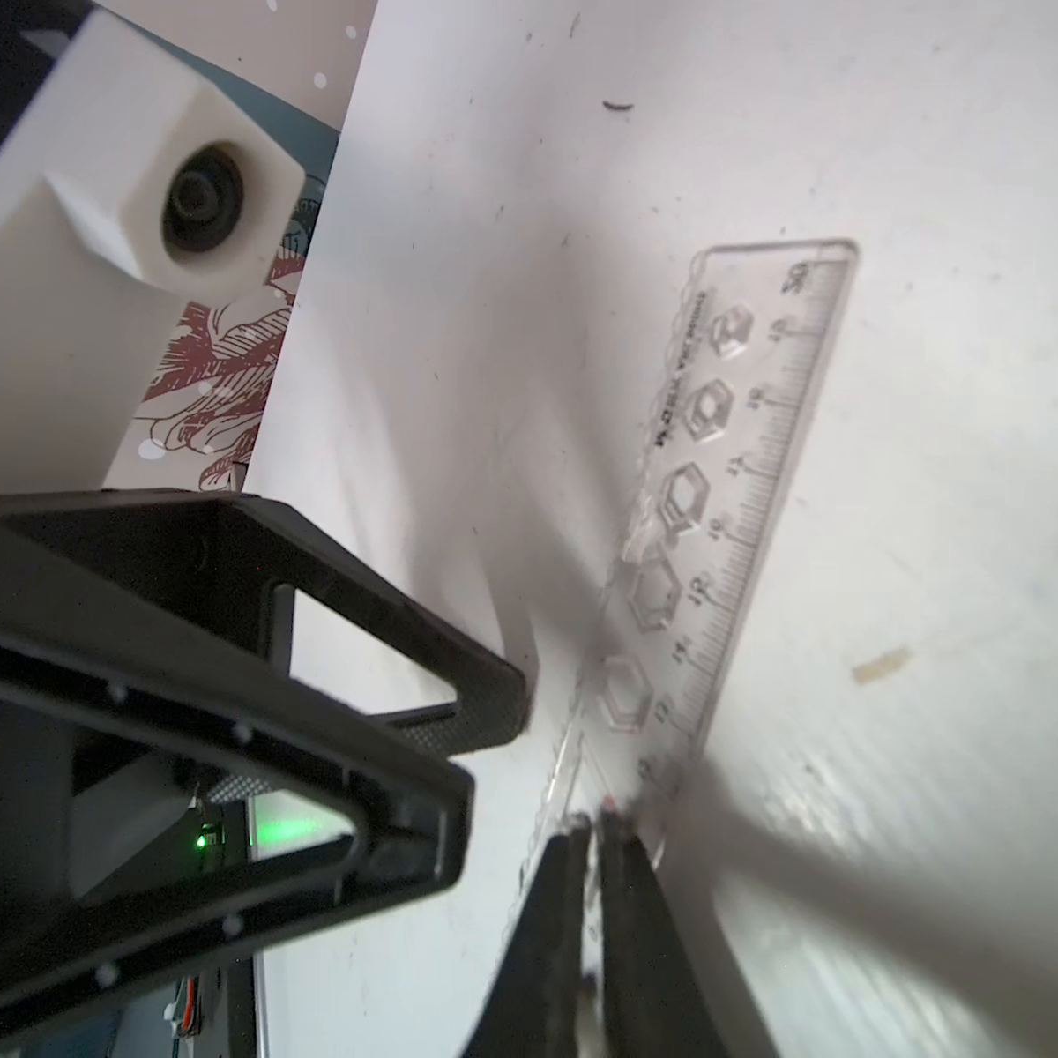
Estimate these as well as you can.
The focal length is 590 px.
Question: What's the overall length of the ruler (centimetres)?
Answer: 9.3 cm.

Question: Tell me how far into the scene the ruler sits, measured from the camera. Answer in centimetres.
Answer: 9.3 cm.

